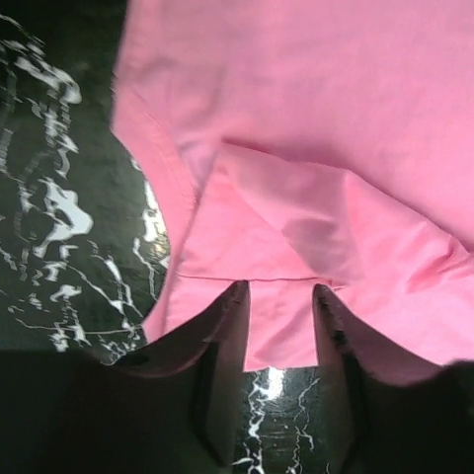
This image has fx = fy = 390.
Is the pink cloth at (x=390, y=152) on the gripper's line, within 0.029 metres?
No.

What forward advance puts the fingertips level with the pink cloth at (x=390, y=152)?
Approximately 0.11 metres.

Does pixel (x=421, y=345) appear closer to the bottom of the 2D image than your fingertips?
Yes.

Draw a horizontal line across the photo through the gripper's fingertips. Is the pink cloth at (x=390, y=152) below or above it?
Above.

